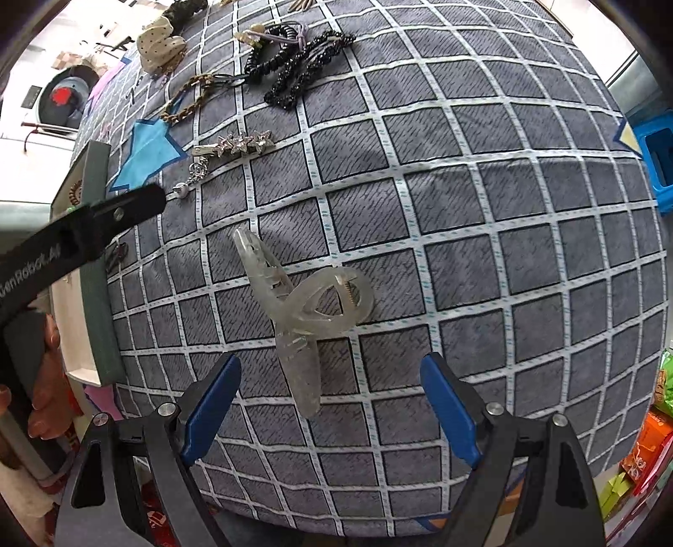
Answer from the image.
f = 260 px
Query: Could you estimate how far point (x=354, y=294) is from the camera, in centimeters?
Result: About 13.2 cm
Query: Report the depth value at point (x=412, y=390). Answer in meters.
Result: About 0.131 m
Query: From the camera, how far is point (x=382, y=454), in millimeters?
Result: About 137 mm
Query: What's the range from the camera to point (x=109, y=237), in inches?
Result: About 3.3 in
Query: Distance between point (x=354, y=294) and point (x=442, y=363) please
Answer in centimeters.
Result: About 5.7 cm
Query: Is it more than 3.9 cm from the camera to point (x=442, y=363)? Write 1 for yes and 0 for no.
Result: 1
